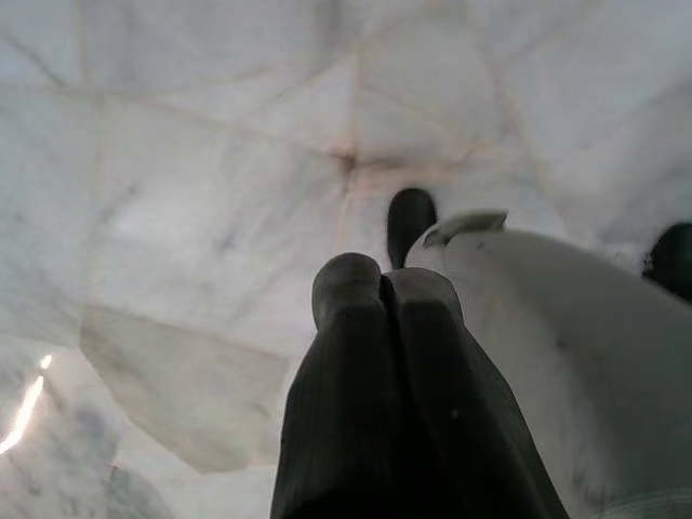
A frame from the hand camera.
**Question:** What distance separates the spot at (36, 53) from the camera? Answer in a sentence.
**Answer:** It's 603 mm away.

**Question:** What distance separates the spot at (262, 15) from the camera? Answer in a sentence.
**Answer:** It's 567 mm away.

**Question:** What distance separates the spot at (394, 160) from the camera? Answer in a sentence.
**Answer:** It's 599 mm away.

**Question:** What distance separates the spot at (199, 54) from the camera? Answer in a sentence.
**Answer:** It's 584 mm away.

